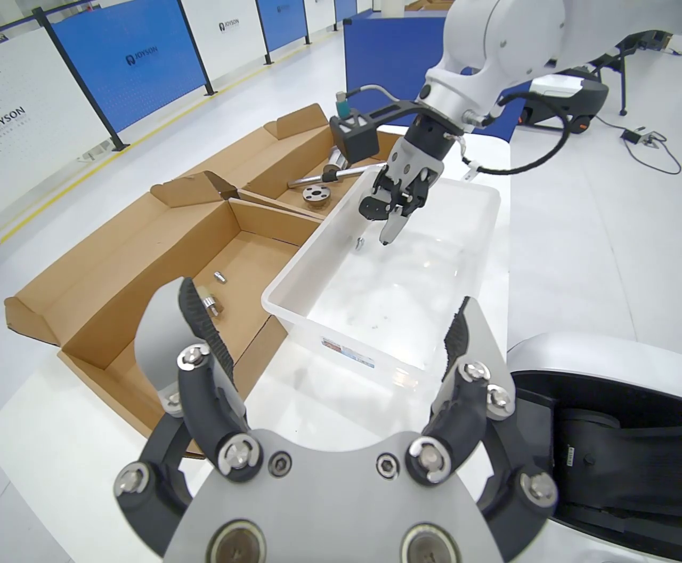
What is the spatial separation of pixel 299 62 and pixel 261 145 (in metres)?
4.351

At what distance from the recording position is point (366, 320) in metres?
0.345

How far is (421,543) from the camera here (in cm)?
4.6

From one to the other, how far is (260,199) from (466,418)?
43.7cm

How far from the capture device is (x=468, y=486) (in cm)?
22.2

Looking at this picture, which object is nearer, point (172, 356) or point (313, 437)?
point (172, 356)

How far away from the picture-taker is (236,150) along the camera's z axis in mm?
656

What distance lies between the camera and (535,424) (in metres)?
0.588

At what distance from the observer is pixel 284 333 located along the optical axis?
0.336 m

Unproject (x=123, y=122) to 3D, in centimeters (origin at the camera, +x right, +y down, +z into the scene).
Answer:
(-192.4, -151.4, 219.5)

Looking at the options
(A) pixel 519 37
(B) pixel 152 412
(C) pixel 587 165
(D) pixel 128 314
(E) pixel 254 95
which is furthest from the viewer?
(E) pixel 254 95

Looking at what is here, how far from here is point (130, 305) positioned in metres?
0.356

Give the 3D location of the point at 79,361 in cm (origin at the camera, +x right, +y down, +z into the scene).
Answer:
(-32.1, 9.4, 30.3)

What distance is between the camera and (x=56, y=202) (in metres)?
1.867

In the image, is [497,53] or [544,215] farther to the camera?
[544,215]

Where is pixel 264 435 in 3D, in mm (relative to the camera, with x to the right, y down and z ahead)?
(-17, 37, 63)

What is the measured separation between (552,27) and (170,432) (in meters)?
0.385

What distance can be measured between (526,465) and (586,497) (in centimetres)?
72.8

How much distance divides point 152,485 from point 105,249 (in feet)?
1.788

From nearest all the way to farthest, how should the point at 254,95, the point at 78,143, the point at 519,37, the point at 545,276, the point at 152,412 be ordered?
1. the point at 519,37
2. the point at 152,412
3. the point at 545,276
4. the point at 78,143
5. the point at 254,95

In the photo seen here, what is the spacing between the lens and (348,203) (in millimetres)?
373

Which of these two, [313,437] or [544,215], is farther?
[544,215]

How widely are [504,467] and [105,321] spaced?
443 mm
